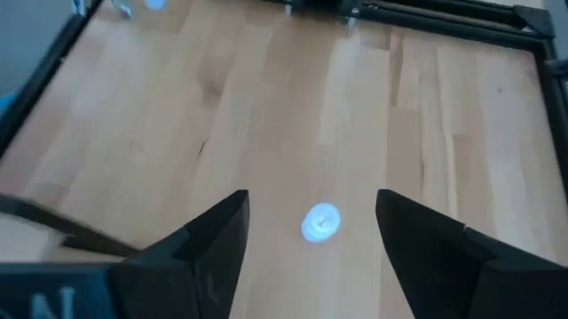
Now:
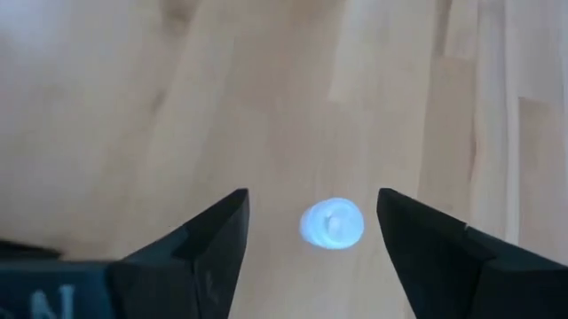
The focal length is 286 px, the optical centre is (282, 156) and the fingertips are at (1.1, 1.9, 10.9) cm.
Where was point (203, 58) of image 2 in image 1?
[231, 119]
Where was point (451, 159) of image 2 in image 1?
[406, 176]
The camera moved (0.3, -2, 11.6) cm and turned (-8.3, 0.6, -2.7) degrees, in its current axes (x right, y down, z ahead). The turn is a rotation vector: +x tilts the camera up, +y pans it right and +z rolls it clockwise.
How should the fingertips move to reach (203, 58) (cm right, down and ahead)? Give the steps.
Same point in image 1: (231, 119)
Lens distortion: small
Without the rotation = (231, 119) rotated by (8.3, -0.6, 2.7) degrees = (229, 73)
Parallax in x = 229 - 203 = 26 px
Pixels from centre = 229 - 282 = -53 px
Depth = (focal length × move right - pixels from centre × move ahead) / parallax = (286 × 0.3 - (-53) × 11.6) / 26 = (85.8 - (-614.8)) / 26 = 700.6 / 26 = 26.9 cm
Right of the camera = (x - centre x) × depth / focal length = (203 - 282) × 26.9 / 286 = -7.4 cm
Down from the camera = (y - centre y) × depth / focal length = (58 - 156) × 26.9 / 286 = -9.2 cm
From the fingertips = (right, down, depth) - fingertips = (-7.4, -9.2, 26.9) - (1.1, 1.9, 10.9) = (-8.5, -11.1, 16.0) cm
Would closing now pinch that exact spot? no
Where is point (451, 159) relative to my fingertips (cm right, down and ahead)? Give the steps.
Same point in image 1: (406, 176)
Lens distortion: small
Without the rotation = (406, 176) rotated by (8.3, -0.6, 2.7) degrees = (402, 140)
Parallax in x = 402 - 451 = -49 px
Pixels from centre = 402 - 282 = 120 px
Depth = (focal length × move right - pixels from centre × move ahead) / parallax = (286 × 0.3 - 120 × 11.6) / (-49) = (85.8 - 1392) / (-49) = -1306.2 / (-49) = 26.7 cm
Right of the camera = (x - centre x) × depth / focal length = (451 - 282) × 26.7 / 286 = 15.8 cm
Down from the camera = (y - centre y) × depth / focal length = (159 - 156) × 26.7 / 286 = 0.3 cm
From the fingertips = (right, down, depth) - fingertips = (15.8, 0.3, 26.7) - (1.1, 1.9, 10.9) = (14.7, -1.6, 15.8) cm
Would closing now pinch that exact spot? no
